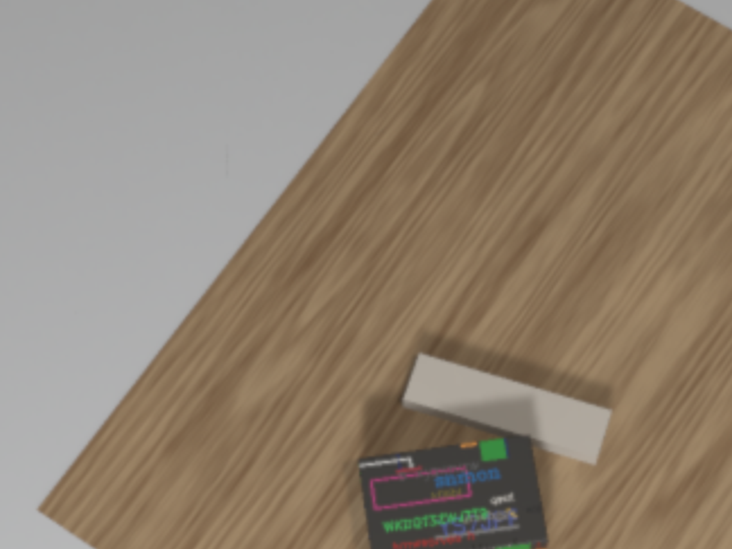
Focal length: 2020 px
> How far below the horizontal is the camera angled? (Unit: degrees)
65
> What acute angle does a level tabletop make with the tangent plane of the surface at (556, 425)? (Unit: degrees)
0
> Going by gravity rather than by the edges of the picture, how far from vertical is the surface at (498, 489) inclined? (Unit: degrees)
90
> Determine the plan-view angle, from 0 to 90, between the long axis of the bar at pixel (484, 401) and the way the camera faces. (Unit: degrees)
67
